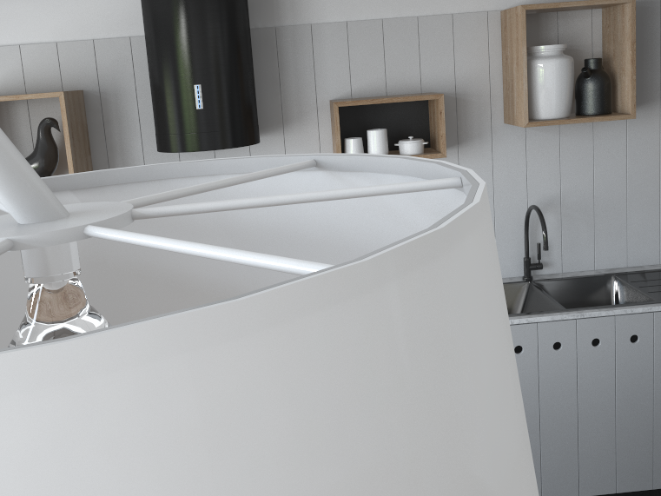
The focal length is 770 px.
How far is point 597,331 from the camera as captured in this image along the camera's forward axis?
9.84 feet

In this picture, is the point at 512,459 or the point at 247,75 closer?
the point at 512,459

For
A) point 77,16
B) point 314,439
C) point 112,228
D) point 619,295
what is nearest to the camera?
point 314,439

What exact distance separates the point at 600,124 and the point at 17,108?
2.53m

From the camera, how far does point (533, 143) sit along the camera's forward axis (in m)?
3.39

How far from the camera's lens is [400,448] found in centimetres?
22

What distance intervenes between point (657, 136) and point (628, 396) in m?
1.18

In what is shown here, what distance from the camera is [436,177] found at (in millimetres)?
398

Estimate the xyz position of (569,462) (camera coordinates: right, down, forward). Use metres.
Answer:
(0.96, 0.85, 3.11)

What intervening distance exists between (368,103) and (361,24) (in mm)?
408

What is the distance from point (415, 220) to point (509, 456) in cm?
19

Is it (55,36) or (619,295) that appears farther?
(619,295)

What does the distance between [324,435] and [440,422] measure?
0.05m

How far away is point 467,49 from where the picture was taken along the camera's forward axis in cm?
329

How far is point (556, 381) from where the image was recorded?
9.95 feet

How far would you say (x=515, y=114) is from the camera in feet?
10.5

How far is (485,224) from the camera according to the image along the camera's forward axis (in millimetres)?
286

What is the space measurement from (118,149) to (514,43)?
1.73 metres

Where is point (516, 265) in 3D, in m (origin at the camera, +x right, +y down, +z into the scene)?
(0.85, 0.08, 3.51)

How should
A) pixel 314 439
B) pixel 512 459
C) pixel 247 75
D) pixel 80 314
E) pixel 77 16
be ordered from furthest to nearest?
1. pixel 77 16
2. pixel 247 75
3. pixel 80 314
4. pixel 512 459
5. pixel 314 439

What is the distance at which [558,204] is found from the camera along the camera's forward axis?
346cm

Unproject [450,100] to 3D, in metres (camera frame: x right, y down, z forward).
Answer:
(0.52, -0.65, 3.33)

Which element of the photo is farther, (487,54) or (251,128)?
(487,54)
